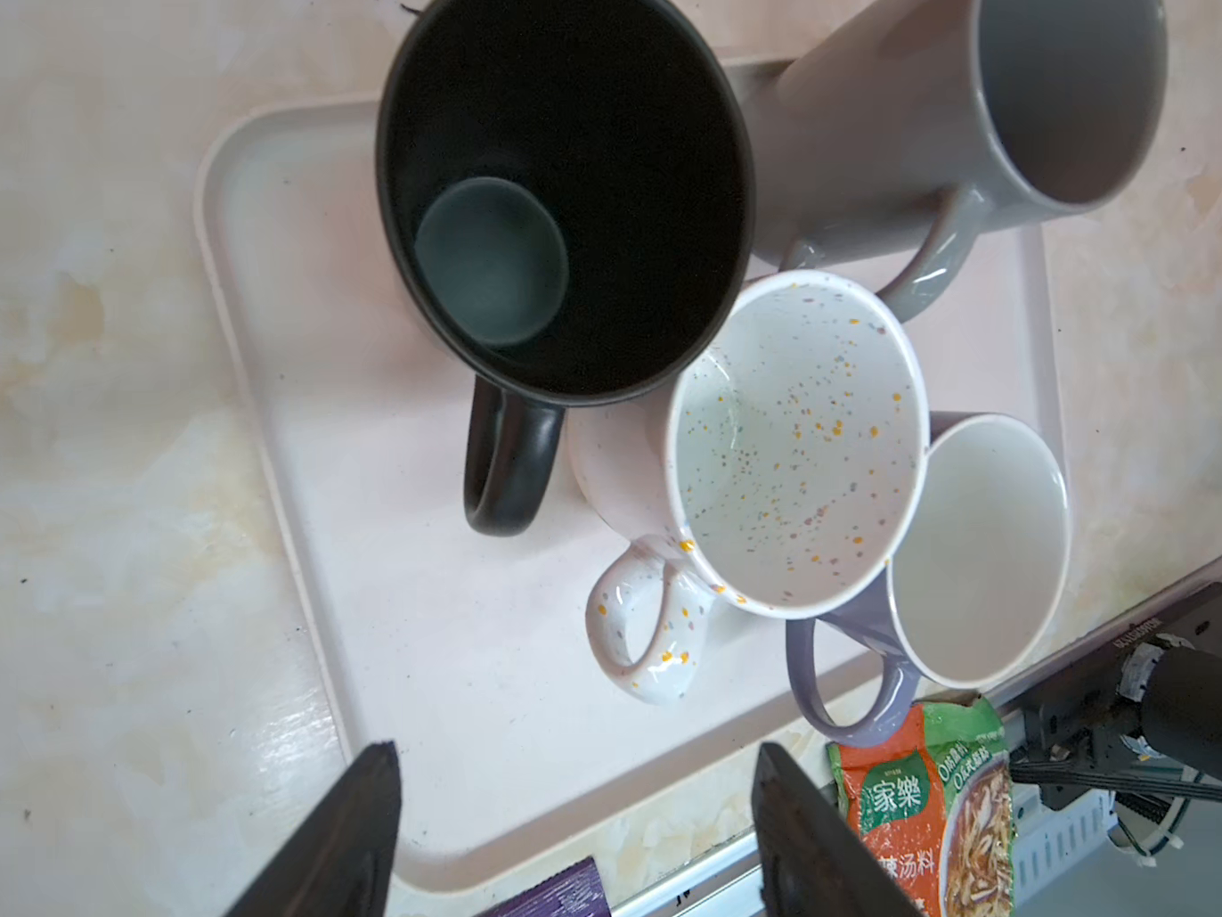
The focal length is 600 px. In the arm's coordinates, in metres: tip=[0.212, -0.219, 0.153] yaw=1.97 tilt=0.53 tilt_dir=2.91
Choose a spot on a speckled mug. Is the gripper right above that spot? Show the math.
Speckled mug: at (757, 475)
Where the gripper would land: (445, 557)
Error right in the image ≈ 0.122 m
Error up in the image ≈ 0.028 m
Image right, in the arm's axes = (cos(yaw), sin(yaw)) = (cos(1.97), sin(1.97)) = (-0.389, 0.921)
Image up, in the arm's axes = (-sin(yaw), cos(yaw)) = (-0.921, -0.389)
Move = error right * image right + error up * image up = 0.122 * (-0.389, 0.921) + 0.028 * (-0.921, -0.389) = (-0.073, 0.101) m
Goal = tip + move = (0.212, -0.219) + (-0.073, 0.101) = (0.139, -0.118) m
Length of the move = sqrt((-0.073)^2 + 0.101^2) = 0.125 m
Lined up (within 0.02 m)? 0.125 >= 0.02, so no
